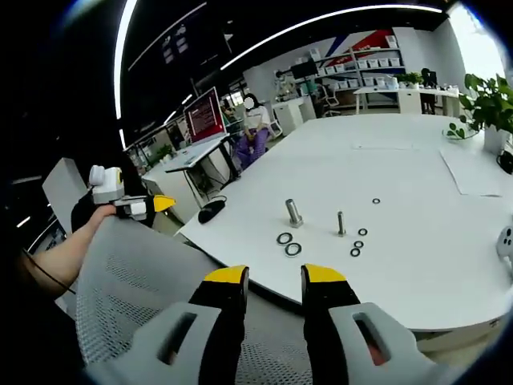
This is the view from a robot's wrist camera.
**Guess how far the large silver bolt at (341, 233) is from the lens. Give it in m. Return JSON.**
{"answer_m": 0.310}

